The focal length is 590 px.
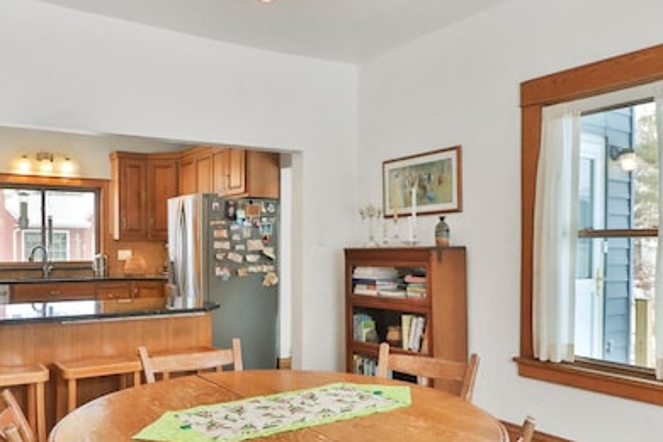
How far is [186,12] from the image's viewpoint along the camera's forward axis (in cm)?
367

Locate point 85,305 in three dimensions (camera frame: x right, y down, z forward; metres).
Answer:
(-1.68, 0.58, 3.88)

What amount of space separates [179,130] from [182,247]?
5.37 feet

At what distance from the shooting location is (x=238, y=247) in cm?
518

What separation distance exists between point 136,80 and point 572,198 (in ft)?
9.07

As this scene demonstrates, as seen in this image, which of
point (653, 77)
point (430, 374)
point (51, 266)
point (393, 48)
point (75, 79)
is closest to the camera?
point (430, 374)

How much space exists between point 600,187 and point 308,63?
2.37 meters

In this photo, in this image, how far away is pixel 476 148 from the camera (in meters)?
3.83

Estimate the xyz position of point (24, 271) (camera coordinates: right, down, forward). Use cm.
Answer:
(-334, 55, 616)

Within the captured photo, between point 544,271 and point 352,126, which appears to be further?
point 352,126

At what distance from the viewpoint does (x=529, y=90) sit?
11.5ft

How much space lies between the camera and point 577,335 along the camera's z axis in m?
3.36

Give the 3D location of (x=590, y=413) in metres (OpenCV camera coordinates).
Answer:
(1.37, 1.03, 3.15)

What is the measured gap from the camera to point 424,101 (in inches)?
166

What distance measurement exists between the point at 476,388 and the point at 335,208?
5.78ft

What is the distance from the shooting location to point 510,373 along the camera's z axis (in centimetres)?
359

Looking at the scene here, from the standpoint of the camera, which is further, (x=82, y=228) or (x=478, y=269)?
(x=82, y=228)

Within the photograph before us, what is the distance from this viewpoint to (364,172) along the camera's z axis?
15.6ft

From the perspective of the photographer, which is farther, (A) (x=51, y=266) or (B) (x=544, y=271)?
(A) (x=51, y=266)

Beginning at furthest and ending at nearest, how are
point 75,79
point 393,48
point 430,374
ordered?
point 393,48, point 75,79, point 430,374

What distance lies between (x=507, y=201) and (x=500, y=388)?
1155mm

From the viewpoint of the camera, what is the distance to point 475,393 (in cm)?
378

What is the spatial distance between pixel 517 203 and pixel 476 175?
355 mm
